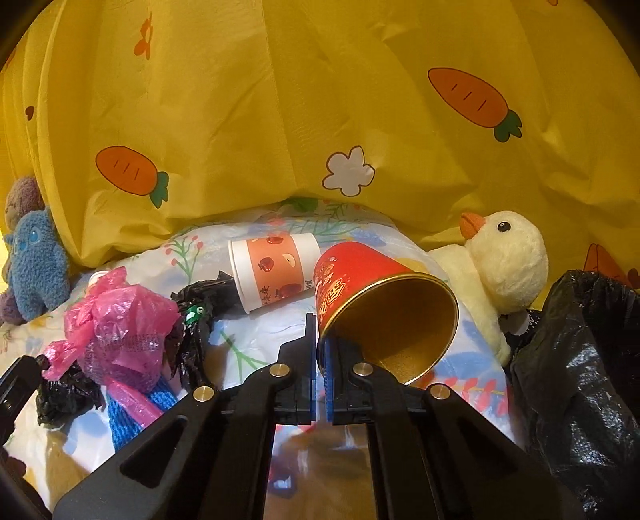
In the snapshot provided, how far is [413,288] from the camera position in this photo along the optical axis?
0.14 m

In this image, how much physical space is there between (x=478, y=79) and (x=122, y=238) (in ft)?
1.98

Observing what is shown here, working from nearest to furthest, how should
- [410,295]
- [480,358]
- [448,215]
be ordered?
[410,295], [480,358], [448,215]

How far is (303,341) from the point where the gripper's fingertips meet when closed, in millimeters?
30

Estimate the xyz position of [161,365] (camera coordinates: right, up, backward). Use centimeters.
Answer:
(-11.8, -7.8, -14.7)

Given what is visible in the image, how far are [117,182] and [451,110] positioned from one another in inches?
22.11

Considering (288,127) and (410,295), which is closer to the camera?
(410,295)

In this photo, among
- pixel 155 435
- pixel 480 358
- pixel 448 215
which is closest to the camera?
pixel 155 435

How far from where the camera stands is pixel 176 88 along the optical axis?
0.20 m

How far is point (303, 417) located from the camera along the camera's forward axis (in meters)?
0.07

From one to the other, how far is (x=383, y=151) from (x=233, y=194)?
203mm

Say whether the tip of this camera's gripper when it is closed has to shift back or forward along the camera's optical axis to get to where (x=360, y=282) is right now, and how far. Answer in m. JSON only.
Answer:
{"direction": "back", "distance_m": 0.026}

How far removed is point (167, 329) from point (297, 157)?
0.22m

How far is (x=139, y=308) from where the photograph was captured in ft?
0.46

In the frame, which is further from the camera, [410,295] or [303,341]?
[410,295]

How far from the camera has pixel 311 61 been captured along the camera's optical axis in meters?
0.20

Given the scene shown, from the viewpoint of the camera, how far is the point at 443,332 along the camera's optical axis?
115 mm

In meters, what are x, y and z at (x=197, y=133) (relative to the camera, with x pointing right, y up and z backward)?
(-0.144, 0.153, -0.241)

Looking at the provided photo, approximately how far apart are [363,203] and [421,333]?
0.780 ft

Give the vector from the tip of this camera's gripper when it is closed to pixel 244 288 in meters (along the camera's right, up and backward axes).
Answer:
(-0.065, 0.014, -0.076)

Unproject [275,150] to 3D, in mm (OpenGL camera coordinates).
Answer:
(-48, 126, -256)

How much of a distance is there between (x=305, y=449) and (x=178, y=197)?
363mm

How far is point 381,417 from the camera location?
2.25 inches

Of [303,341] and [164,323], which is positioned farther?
[164,323]

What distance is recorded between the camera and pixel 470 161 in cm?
33.2

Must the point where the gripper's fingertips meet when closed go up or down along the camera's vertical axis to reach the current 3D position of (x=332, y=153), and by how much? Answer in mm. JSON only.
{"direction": "up", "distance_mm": 159}

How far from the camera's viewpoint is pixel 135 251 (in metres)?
0.34
